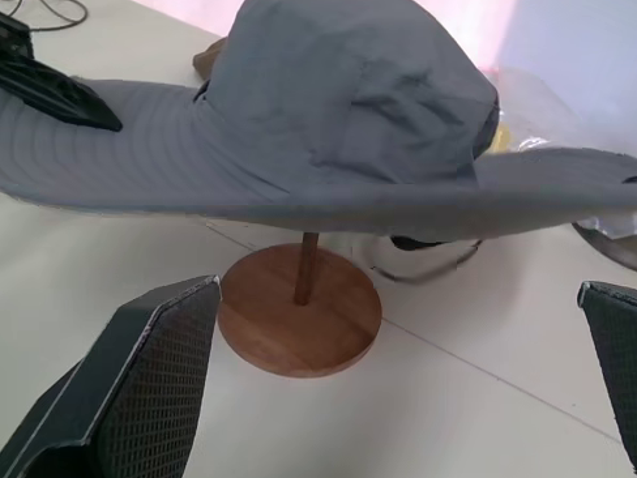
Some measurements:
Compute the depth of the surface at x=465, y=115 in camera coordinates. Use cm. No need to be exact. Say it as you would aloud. twenty-four centimetres
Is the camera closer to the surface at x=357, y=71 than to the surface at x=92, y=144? yes
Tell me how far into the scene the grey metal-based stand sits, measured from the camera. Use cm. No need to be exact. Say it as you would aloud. not in this picture
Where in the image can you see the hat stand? x=299, y=325
